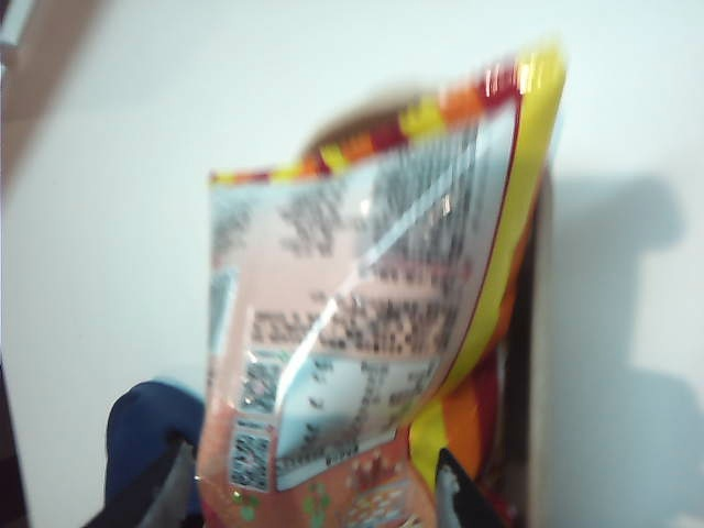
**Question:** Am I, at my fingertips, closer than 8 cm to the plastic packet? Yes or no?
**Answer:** Yes

